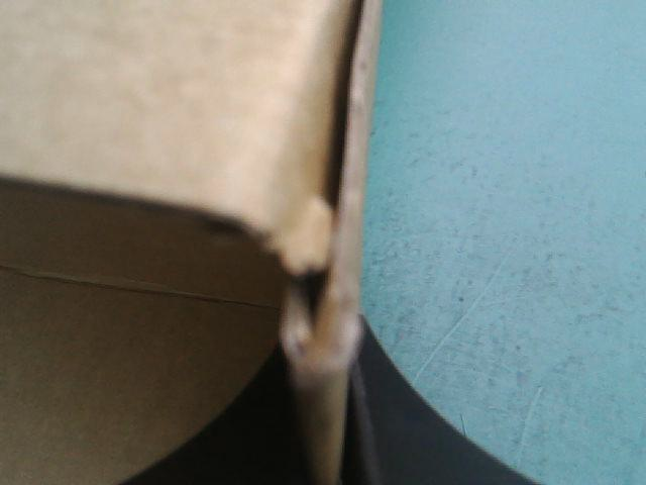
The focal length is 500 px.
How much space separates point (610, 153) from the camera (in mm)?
265

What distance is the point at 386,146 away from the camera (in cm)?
27.9

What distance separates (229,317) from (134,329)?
4.3 cm

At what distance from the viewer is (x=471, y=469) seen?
6.3 centimetres

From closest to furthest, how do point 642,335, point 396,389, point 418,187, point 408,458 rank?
point 408,458 < point 396,389 < point 642,335 < point 418,187

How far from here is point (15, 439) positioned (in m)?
0.22

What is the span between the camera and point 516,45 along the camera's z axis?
0.30 metres

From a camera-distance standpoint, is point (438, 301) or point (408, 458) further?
point (438, 301)

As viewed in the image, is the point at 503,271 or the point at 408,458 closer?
the point at 408,458

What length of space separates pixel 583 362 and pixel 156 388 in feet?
0.61

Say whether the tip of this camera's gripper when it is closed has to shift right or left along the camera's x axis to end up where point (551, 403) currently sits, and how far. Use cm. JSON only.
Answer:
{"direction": "right", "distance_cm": 9.6}

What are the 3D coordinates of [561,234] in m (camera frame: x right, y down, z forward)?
(0.118, 0.008, 0.247)

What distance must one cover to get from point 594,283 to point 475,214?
2.43 inches

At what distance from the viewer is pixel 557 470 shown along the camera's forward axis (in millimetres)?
203

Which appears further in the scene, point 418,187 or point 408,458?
point 418,187

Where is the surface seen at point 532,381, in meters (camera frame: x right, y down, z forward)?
(0.092, 0.070, 0.218)

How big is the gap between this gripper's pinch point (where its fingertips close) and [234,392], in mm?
113

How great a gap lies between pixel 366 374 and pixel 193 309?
0.521 ft

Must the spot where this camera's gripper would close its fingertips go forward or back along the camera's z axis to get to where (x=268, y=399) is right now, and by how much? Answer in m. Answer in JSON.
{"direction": "back", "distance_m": 0.041}

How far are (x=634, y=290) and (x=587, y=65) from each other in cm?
13.7

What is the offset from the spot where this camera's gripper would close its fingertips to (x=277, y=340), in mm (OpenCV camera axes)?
(-22, 23, 106)

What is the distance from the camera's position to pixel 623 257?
23.9 centimetres

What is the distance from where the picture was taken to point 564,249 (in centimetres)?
24.4

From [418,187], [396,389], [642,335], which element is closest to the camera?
[396,389]

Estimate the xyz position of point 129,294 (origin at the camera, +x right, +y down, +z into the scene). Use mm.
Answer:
(-90, 36, 237)

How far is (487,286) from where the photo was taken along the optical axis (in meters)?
0.24
